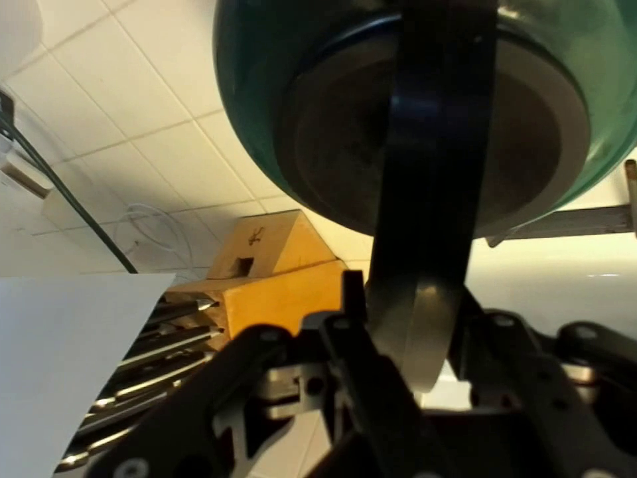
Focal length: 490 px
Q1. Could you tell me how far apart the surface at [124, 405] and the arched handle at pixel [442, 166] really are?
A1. Roughly 0.358 metres in a straight line.

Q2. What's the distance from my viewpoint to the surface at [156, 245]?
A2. Roughly 0.725 metres.

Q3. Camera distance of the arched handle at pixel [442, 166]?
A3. Approximately 0.120 metres.

